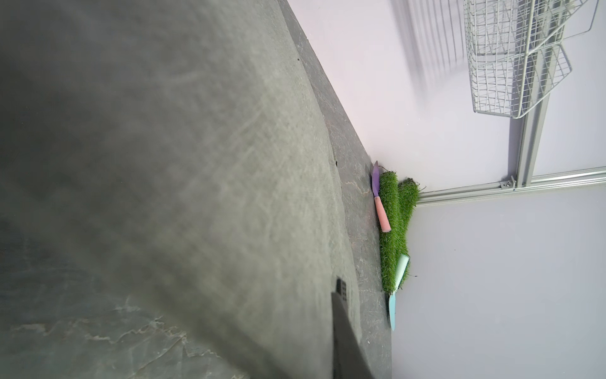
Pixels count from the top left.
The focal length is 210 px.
Which of the point at (x=459, y=280) and the point at (x=333, y=336) is the camera farther from? -> The point at (x=459, y=280).
Can you estimate how far the point at (x=333, y=336) is from the point at (x=425, y=144), in centimeters? -> 68.4 cm.
What's the distance from my viewpoint to the point at (x=538, y=279), in centimeters? -> 56.1 cm.
Is the camera more than 100 cm away from the point at (x=518, y=220)? -> No.
How far back from the lens is the point at (x=490, y=146), in centimeters? -> 59.6 cm.
